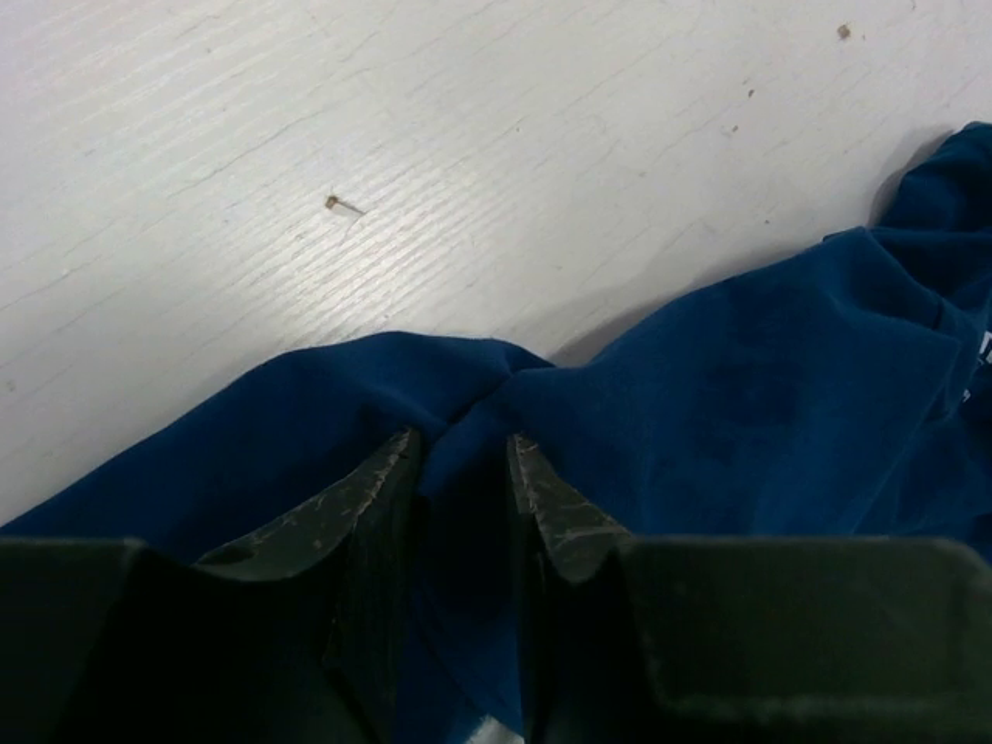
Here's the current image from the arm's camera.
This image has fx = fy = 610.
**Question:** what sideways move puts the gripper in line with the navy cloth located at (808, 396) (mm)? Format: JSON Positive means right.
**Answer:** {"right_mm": 87}

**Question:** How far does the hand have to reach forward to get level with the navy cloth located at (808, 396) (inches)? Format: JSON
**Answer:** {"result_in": 0.5}

